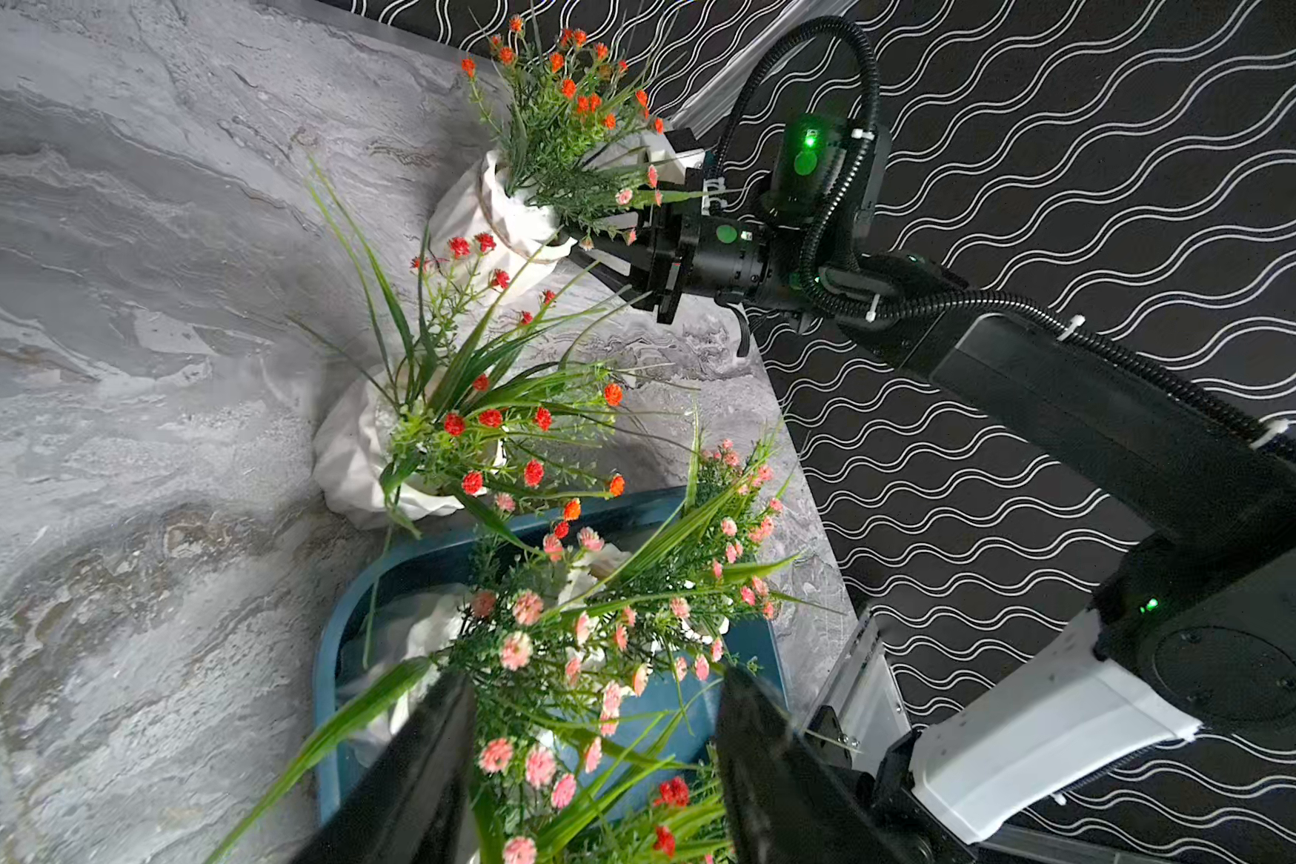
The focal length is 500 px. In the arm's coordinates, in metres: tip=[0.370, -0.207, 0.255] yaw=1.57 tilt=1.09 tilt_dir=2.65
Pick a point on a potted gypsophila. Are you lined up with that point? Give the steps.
Potted gypsophila: at (353, 469)
Going straight down, the gripper lands at: (377, 687)
Offset right in the image ≈ -0.007 m
Offset up in the image ≈ 0.091 m
Image right, in the arm's axes = (cos(yaw), sin(yaw)) = (cos(1.57), sin(1.57)) = (0.001, 1.000)
Image up, in the arm's axes = (-sin(yaw), cos(yaw)) = (-1.000, 0.001)
Move = offset right × image right + offset up × image up = -0.007 × (0.001, 1.000) + 0.091 × (-1.000, 0.001) = (-0.091, -0.007) m
Target = tip + move = (0.370, -0.207) + (-0.091, -0.007) = (0.279, -0.214) m
Length of the move = √((-0.091)² + (-0.007)²) = 0.091 m
Lined up (within 0.02 m)? 0.091 ≥ 0.02, so no
